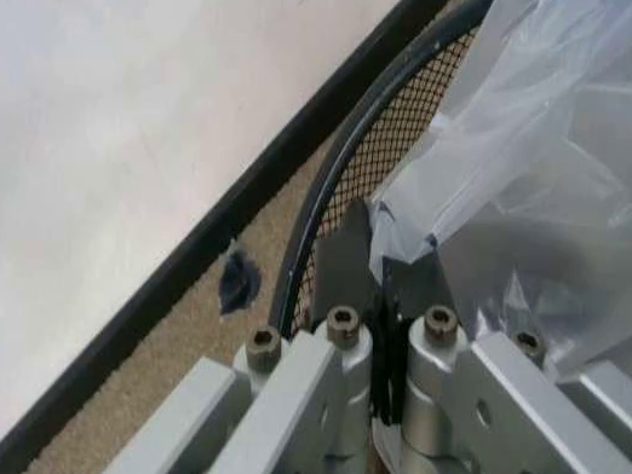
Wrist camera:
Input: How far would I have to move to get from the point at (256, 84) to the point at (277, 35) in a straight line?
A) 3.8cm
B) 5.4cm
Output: A
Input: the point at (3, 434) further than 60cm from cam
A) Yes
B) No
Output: B
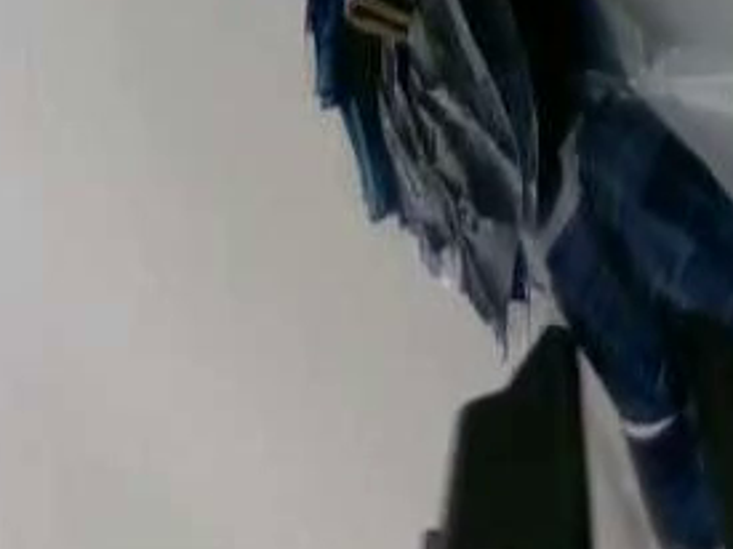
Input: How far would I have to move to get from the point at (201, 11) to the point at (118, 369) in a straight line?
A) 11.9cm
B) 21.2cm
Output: A
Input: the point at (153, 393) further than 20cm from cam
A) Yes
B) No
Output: A
